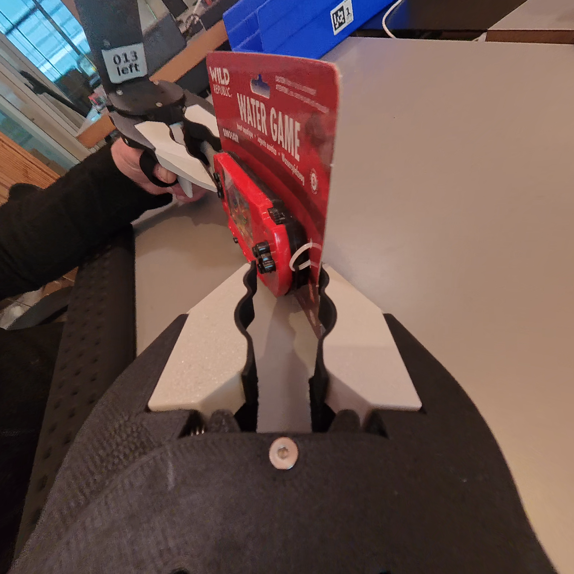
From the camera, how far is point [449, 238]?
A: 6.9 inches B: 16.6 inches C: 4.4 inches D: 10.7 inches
A

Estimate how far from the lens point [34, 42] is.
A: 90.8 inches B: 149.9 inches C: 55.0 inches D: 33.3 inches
B

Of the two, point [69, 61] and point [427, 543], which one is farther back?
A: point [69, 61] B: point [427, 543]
A

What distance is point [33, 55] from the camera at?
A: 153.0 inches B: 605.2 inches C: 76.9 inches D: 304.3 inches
A

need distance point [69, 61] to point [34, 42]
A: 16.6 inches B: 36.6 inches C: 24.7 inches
A

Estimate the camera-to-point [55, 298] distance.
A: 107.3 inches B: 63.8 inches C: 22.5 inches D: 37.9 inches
C

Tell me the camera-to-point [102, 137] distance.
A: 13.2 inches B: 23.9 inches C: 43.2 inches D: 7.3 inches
B

